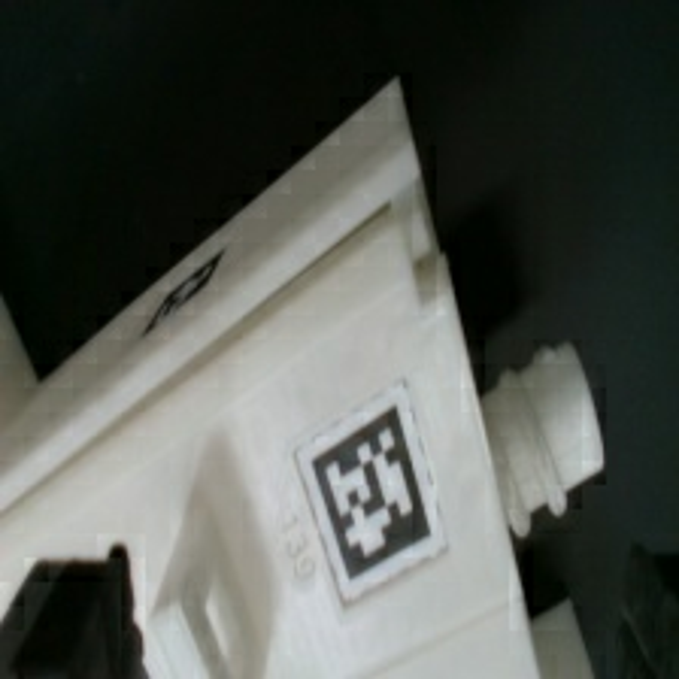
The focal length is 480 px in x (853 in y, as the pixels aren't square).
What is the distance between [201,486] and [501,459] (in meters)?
0.073

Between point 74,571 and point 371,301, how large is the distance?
0.056m

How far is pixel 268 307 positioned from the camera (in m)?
0.099

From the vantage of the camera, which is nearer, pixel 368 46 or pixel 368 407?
pixel 368 407

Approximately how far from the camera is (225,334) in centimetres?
10.1

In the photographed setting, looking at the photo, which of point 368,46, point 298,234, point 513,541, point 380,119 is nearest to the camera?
point 298,234

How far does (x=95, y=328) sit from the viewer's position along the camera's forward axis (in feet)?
0.534

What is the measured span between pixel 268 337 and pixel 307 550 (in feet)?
0.098

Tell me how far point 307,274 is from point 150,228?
0.262 feet

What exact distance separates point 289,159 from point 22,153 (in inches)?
3.33

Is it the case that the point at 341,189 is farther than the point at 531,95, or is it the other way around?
the point at 531,95

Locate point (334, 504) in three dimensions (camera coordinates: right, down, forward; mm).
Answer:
(-2, 21, 106)

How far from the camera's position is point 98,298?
160 millimetres

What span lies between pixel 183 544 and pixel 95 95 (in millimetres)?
89

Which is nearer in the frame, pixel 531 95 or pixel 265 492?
pixel 265 492

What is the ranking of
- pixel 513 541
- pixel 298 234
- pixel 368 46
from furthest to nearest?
pixel 513 541 > pixel 368 46 > pixel 298 234

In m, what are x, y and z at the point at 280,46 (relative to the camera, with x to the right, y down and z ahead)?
(-0.019, -0.047, 0.140)

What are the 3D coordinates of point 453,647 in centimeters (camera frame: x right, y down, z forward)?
(2.5, 4.1, 11.2)

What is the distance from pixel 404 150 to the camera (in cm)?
8.9

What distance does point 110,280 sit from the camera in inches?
6.25

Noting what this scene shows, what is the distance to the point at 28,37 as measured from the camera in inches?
5.63

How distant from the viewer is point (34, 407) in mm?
140

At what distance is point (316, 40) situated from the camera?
139mm
